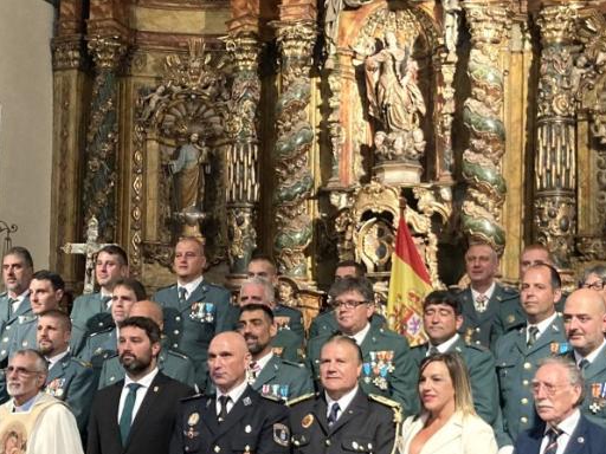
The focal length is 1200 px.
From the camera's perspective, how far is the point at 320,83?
12.6m

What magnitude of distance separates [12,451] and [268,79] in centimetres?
828

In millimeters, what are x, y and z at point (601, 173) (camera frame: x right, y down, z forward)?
(2810, -499, 11597)

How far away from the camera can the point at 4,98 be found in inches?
483

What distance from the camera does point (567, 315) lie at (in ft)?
16.7

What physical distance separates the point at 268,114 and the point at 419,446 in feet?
28.0

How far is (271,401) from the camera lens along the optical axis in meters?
4.87

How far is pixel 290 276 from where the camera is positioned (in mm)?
11787

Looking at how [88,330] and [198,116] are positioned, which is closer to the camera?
[88,330]

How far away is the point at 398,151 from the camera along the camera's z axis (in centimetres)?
1197

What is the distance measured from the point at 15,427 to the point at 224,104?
8119 millimetres

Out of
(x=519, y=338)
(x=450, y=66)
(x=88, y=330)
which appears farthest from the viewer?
(x=450, y=66)

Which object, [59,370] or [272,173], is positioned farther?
[272,173]

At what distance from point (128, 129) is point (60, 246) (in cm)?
151

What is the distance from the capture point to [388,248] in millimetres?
11773

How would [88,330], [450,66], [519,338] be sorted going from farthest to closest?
[450,66]
[88,330]
[519,338]

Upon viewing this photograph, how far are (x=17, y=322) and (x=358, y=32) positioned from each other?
6.49 metres

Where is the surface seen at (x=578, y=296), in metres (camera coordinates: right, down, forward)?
(1.14, 0.29, 5.06)

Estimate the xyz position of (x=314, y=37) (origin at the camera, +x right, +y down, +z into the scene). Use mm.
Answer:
(107, -1920, 12398)

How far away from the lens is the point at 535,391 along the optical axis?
449 centimetres

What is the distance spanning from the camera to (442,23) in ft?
39.6

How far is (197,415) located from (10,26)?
845 centimetres

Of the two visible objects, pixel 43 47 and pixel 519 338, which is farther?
pixel 43 47
